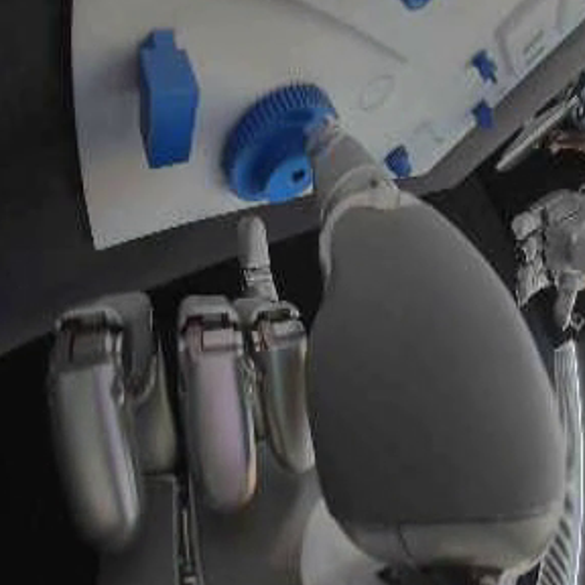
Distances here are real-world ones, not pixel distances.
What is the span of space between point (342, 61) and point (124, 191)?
0.350 feet

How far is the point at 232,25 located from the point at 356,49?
0.060m

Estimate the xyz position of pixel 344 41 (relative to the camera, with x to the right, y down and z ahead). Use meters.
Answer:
(0.019, -0.084, 0.093)

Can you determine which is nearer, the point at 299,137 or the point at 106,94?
the point at 106,94

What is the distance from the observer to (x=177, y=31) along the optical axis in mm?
62

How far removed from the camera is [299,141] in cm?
11.1

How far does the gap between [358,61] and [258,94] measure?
0.165ft

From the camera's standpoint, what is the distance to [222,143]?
0.114 metres

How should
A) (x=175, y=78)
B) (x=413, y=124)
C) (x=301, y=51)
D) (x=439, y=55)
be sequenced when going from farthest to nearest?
(x=413, y=124), (x=439, y=55), (x=301, y=51), (x=175, y=78)

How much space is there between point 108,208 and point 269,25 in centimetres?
9.1

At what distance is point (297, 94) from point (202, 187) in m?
0.062

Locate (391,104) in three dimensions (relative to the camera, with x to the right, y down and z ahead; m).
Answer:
(0.062, -0.099, 0.153)

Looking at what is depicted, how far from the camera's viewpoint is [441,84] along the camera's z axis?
0.156 metres

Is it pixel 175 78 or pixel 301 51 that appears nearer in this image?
pixel 175 78

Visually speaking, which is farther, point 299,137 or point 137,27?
point 299,137

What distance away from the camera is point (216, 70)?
81 mm

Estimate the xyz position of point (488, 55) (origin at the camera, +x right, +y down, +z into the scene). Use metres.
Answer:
(0.146, -0.145, 0.141)

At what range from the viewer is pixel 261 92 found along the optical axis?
0.326 feet

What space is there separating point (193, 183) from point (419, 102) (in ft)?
0.532

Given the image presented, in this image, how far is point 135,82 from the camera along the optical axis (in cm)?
6.9

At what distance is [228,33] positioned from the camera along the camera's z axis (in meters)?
0.071

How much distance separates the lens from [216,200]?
0.149 meters

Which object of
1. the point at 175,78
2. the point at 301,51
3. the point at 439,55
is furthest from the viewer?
the point at 439,55
